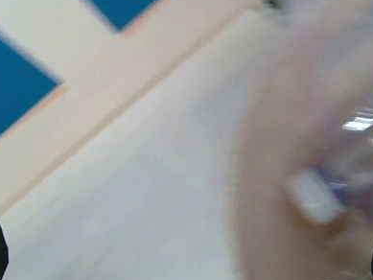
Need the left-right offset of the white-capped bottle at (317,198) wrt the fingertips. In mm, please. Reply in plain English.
For the fingers to line up with the white-capped bottle at (317,198), the hand should shift 74 millimeters right.
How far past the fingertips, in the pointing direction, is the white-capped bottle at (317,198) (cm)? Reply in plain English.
Counting only the direction the gripper points, the white-capped bottle at (317,198) is ahead of the jaw tips by 10.0 centimeters.
